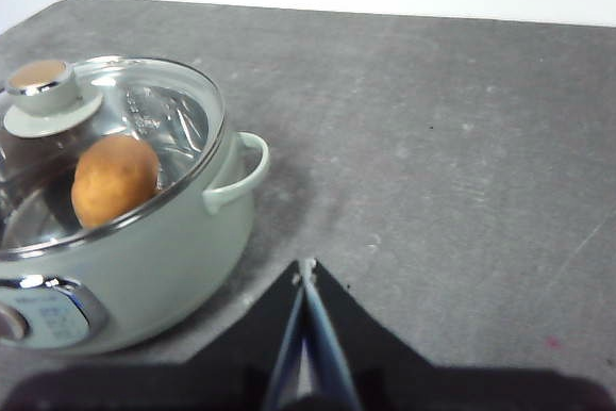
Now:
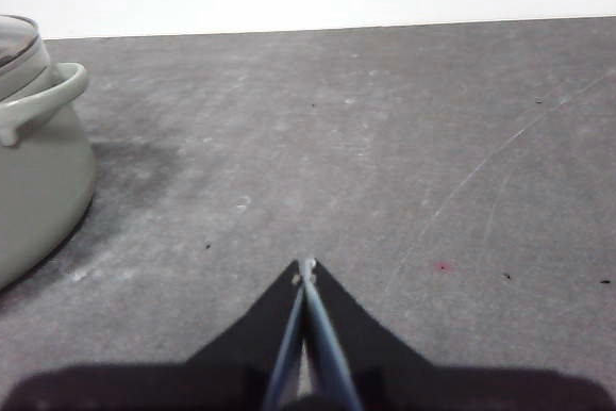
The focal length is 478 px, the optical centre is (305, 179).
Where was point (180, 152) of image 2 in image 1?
[312, 173]
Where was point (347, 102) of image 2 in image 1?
[465, 128]
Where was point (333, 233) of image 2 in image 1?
[456, 290]
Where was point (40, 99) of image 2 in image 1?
[242, 187]
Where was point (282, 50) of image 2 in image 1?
[396, 45]
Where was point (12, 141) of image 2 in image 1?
[216, 212]
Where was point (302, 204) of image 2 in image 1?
[427, 253]
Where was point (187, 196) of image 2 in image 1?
[324, 227]
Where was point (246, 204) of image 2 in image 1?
[376, 245]
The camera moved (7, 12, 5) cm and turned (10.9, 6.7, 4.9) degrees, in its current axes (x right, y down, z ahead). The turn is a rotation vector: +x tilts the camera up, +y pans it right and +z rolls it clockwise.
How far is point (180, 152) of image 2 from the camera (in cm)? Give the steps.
Same point in image 1: (312, 173)
Lens distortion: small
Corrected for the turn = (312, 173) rotated by (-10.9, -6.7, -4.9) degrees = (259, 267)
Parallax in y = 267 - 152 = 115 px
Pixels from centre = 267 - 179 = 88 px
Depth = (focal length · move down - pixels from centre · move ahead) / parallax = (478 · 12 - 88 · 5) / 115 = (5736 - 440) / 115 = 5296 / 115 = 46.1 cm
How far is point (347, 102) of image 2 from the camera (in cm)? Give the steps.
Same point in image 1: (465, 128)
Lens distortion: small
Corrected for the turn = (465, 128) rotated by (-10.9, -6.7, -4.9) degrees = (403, 209)
Parallax in y = 209 - 102 = 107 px
Pixels from centre = 209 - 179 = 30 px
Depth = (focal length · move down - pixels from centre · move ahead) / parallax = (478 · 12 - 30 · 5) / 107 = (5736 - 150) / 107 = 5586 / 107 = 52.2 cm
